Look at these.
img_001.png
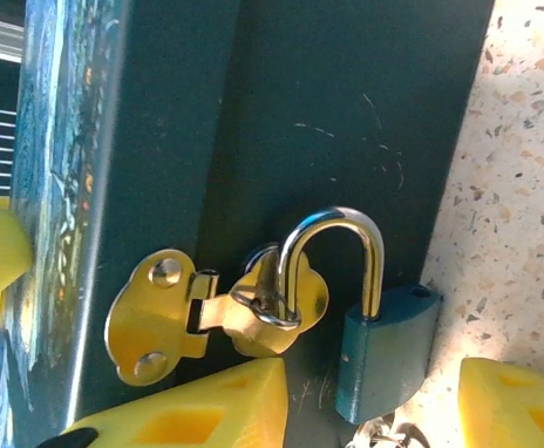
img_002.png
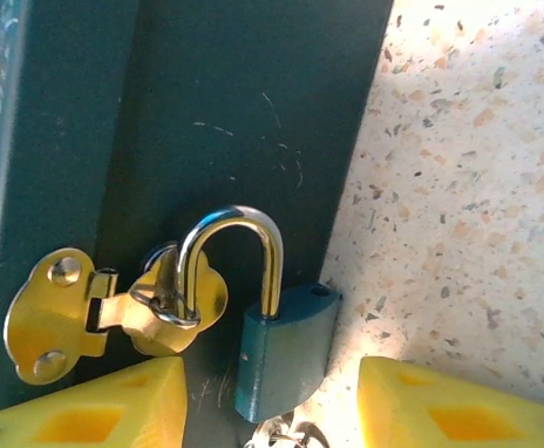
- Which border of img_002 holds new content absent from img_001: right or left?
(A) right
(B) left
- A
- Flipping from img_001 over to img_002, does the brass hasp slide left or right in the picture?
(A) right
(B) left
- B
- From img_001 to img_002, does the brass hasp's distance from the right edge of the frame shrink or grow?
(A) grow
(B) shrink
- A
